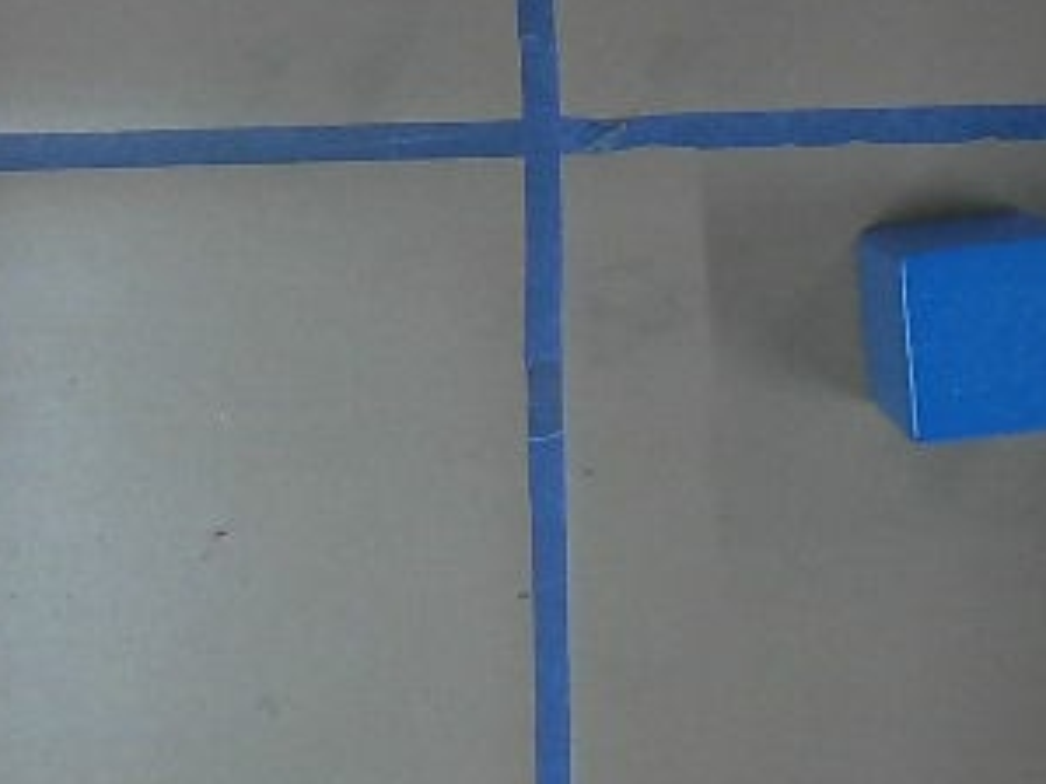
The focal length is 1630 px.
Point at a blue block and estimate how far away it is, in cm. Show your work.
Location: (984, 344)
Edge pixels: (973, 220), (993, 432)
Apparent size = sqrt((993 - 973)**2 + (432 - 220)**2) = 213 px
True size ~ 5.4 cm
Depth = focal length * true size / apparent size = 1630 * 5.4 / 213 = 41.3 cm
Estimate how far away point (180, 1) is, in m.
0.434
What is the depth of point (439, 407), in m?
0.454
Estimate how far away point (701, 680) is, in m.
0.469
